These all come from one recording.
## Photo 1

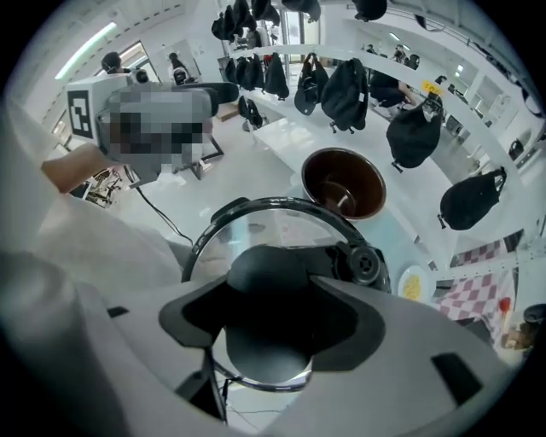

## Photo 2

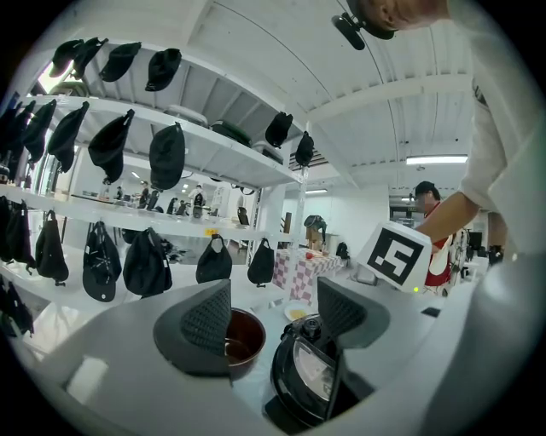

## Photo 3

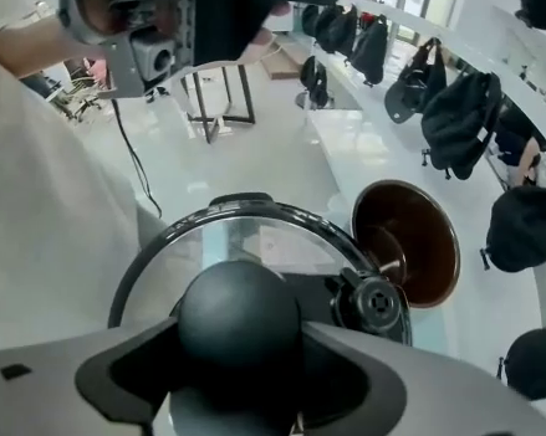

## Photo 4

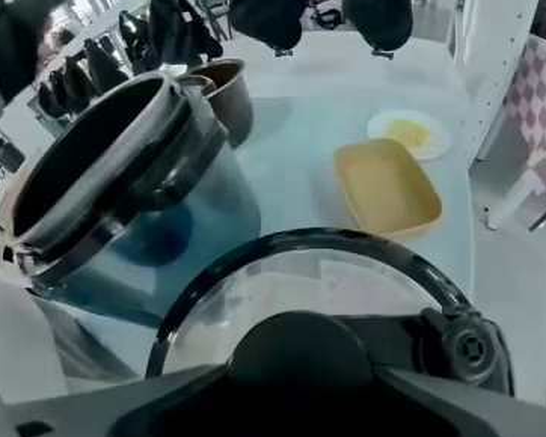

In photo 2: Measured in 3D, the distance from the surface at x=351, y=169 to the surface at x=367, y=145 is 1.007 m.
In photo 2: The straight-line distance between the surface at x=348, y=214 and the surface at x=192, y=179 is 6.199 m.
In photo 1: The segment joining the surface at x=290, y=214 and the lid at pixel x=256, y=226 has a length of 0.042 m.
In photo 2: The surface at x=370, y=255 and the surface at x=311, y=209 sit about 5.053 m from each other.
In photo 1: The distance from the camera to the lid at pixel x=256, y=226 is 0.147 m.
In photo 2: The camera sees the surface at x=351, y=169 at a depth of 3.131 m.
